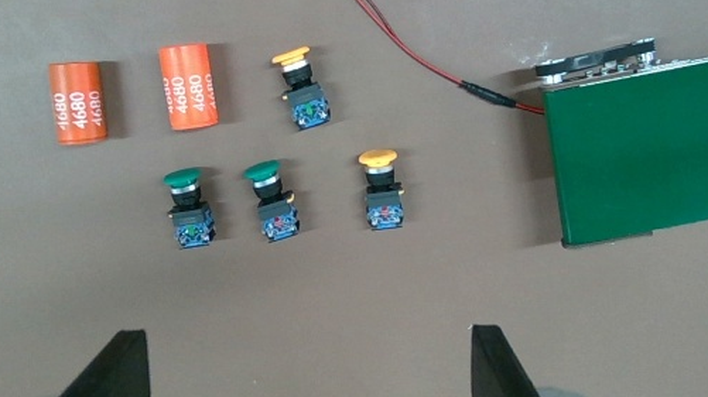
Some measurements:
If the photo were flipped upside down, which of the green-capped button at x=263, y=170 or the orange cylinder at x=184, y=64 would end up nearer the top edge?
The green-capped button.
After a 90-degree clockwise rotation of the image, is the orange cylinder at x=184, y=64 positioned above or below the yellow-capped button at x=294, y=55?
Above.
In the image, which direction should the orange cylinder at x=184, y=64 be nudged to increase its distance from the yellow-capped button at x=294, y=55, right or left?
Left.
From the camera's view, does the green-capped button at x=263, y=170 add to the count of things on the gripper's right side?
No.
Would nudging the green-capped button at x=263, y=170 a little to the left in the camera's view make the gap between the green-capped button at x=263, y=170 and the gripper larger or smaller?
Larger.
